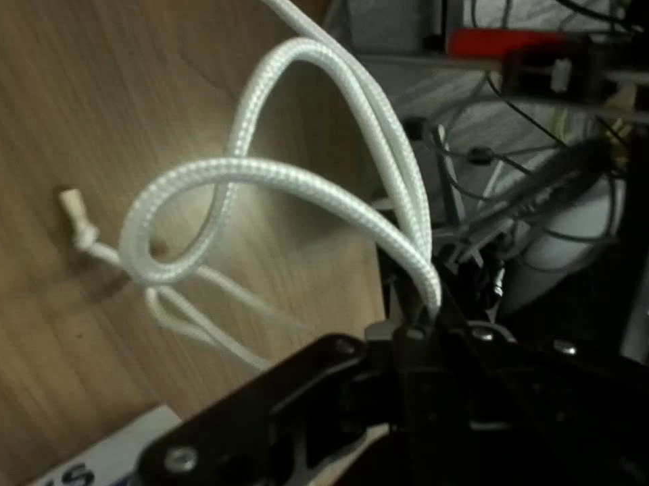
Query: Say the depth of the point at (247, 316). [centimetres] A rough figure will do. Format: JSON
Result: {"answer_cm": 34}
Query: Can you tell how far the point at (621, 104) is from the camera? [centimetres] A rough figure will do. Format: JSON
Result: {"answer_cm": 23}
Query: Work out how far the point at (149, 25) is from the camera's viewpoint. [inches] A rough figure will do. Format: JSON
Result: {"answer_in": 9}
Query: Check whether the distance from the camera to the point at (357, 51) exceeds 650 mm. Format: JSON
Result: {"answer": false}
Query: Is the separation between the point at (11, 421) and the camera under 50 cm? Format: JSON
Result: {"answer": true}
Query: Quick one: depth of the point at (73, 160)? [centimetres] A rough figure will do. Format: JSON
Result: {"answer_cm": 23}
